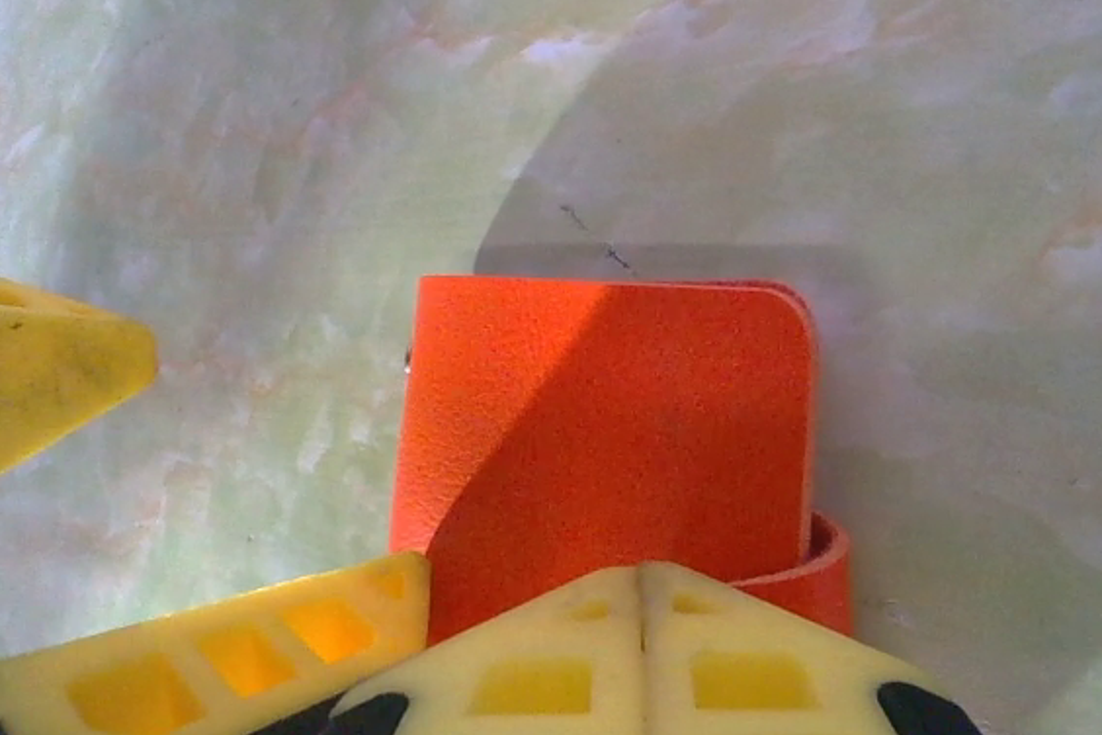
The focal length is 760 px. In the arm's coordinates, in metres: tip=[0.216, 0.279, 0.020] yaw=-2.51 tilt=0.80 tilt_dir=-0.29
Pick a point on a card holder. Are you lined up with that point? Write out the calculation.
Card holder: pixel (604, 427)
Where the gripper would land if lowered straight down: (709, 584)
Offset right in the image ≈ -0.008 m
Offset up in the image ≈ 0.022 m
Image right, in the arm's axes = (cos(yaw), sin(yaw)) = (cos(-2.51), sin(-2.51)) = (-0.807, -0.590)
Image up, in the arm's axes = (-sin(yaw), cos(yaw)) = (0.590, -0.807)
Move = offset right × image right + offset up × image up = -0.008 × (-0.807, -0.590) + 0.022 × (0.590, -0.807) = (0.019, -0.013) m
New position = tip + move = (0.216, 0.279) + (0.019, -0.013) = (0.235, 0.266) m
Length of the move = √(0.019² + (-0.013)²) = 0.023 m
Lined up (within 0.02 m)? 0.023 ≥ 0.02, so no
